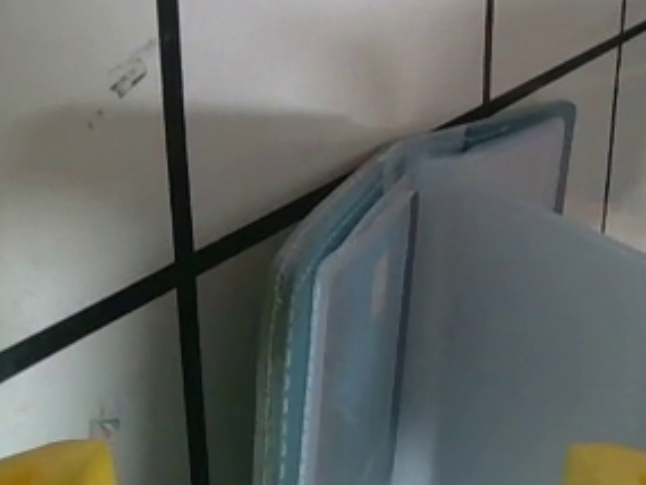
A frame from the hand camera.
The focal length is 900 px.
- the card holder located at column 329, row 288 distance from lens: 13 centimeters
- the pale leaf located at column 545, row 402 depth value: 15 centimeters
- distance camera to point column 62, row 216: 11 centimeters
- camera depth of point column 318, row 307: 13 centimeters
- point column 128, row 191 or point column 422, row 307 nearer camera: point column 128, row 191
